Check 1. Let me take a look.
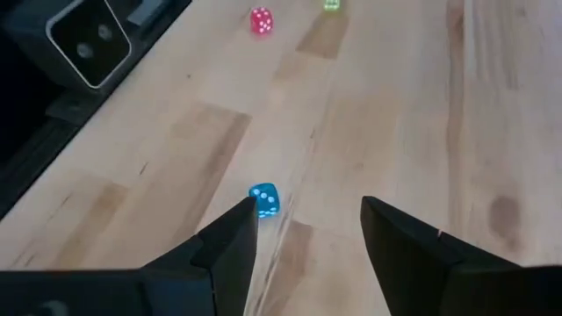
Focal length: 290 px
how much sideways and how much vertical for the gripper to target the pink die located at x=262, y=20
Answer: Slide 3.0 cm left and 7.8 cm up.
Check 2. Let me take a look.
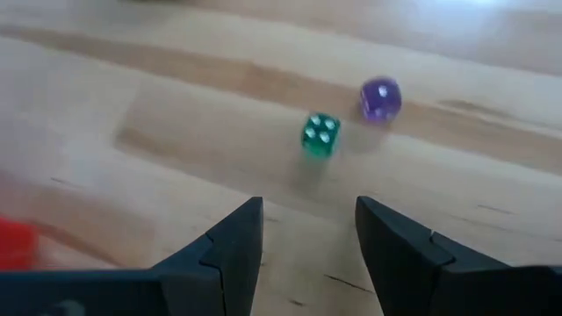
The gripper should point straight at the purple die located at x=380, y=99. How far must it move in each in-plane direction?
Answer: You'd go 3.0 cm right and 3.6 cm up.
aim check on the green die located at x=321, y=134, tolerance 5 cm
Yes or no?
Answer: yes
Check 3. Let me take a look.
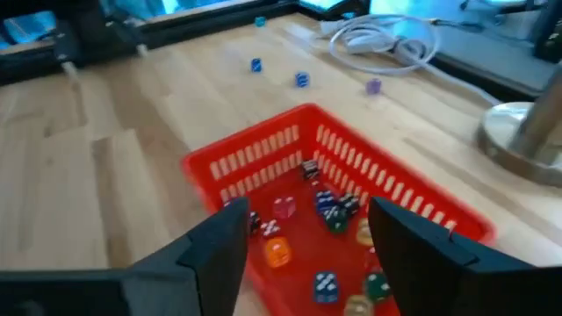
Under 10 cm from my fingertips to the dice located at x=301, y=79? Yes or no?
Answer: no
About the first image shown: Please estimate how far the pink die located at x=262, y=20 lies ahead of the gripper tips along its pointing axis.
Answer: Around 14.2 cm forward.
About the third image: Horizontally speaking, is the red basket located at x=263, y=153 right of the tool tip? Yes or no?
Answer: no
